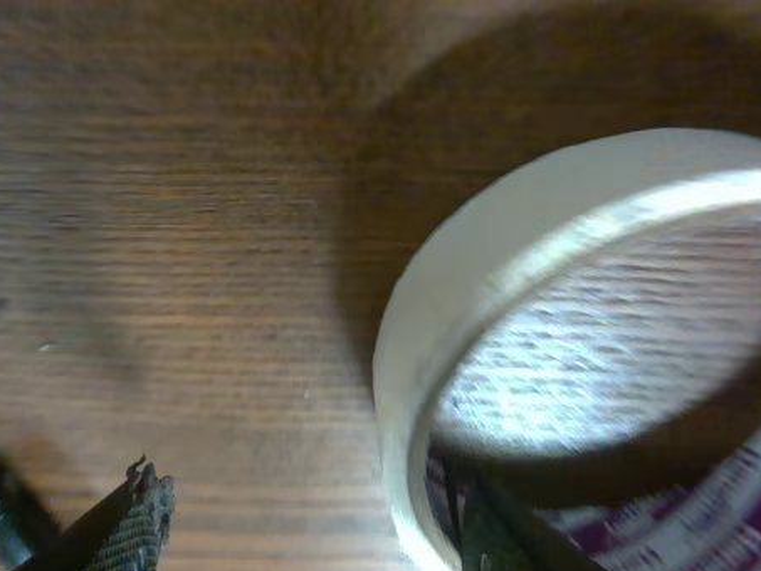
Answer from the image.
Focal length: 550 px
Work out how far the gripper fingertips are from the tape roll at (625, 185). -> Roughly 6.9 centimeters
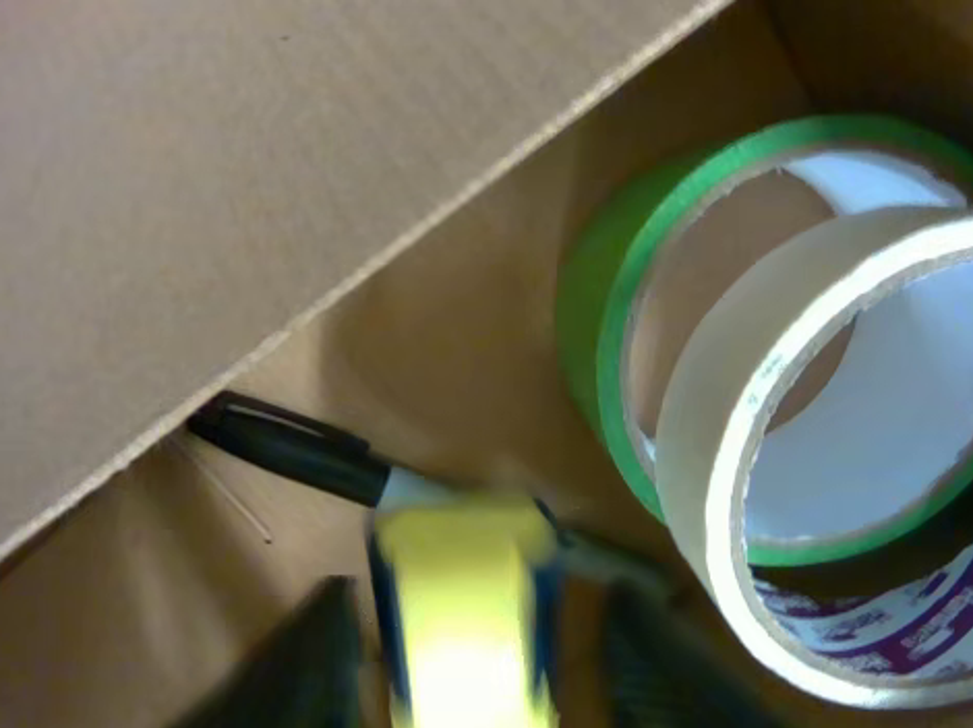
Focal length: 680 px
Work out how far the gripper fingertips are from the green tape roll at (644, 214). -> Roughly 7.6 centimeters
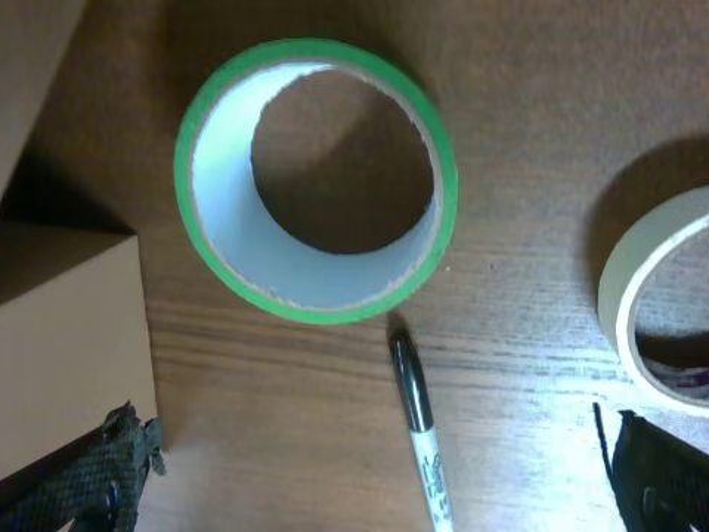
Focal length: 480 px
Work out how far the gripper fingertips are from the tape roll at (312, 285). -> Roughly 9.2 centimeters
